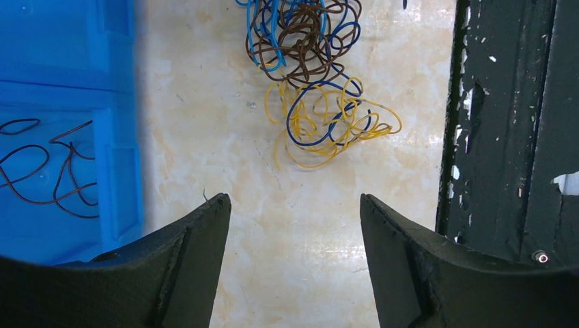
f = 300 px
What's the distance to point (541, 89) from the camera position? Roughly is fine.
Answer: About 23 centimetres
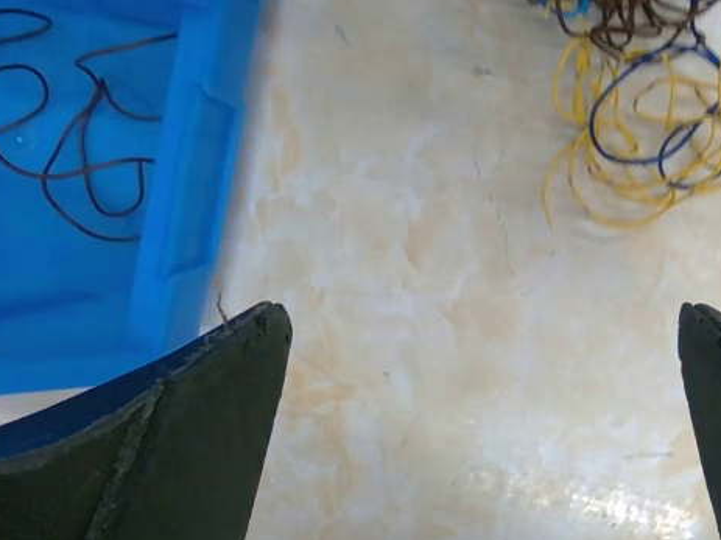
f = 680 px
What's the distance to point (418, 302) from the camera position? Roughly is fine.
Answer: About 30 centimetres
